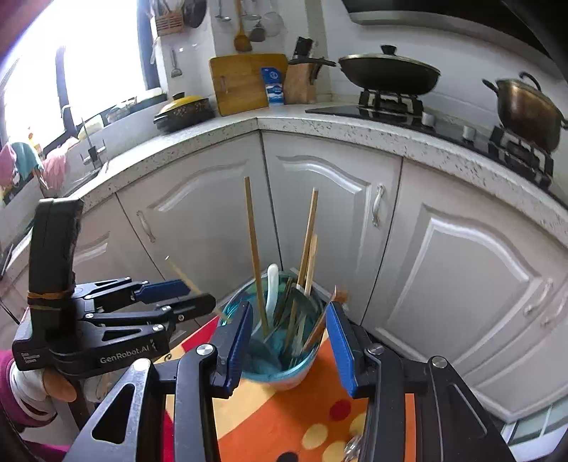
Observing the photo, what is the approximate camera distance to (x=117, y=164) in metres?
0.482

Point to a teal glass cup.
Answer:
(280, 370)

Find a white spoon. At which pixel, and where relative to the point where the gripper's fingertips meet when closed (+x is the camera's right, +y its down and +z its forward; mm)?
[272,288], offset (-17, 6, 124)

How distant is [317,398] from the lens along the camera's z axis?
0.856ft

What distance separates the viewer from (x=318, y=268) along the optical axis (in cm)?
80.7

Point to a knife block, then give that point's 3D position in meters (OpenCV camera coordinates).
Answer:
(300, 83), at (0.063, -0.718, 0.728)

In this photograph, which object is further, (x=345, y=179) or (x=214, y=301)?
(x=345, y=179)

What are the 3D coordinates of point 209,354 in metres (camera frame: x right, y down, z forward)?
(-0.029, 0.040, 0.074)

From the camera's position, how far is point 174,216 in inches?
22.14

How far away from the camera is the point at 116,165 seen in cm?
47.5

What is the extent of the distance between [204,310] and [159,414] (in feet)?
0.386

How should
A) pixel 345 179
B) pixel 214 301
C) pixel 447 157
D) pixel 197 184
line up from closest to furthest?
pixel 214 301 < pixel 447 157 < pixel 345 179 < pixel 197 184

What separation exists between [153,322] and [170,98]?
3.597 ft

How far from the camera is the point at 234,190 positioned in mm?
670

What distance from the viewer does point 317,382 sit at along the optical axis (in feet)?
0.916

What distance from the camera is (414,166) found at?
341 mm

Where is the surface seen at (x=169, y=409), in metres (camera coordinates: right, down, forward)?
(-0.187, 0.253, 0.247)

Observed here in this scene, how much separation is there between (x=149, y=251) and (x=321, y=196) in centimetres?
52.1

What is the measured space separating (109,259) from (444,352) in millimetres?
1021

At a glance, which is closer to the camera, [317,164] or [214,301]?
[214,301]

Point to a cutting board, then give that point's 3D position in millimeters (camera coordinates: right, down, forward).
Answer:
(245, 82), at (-169, -712, 704)
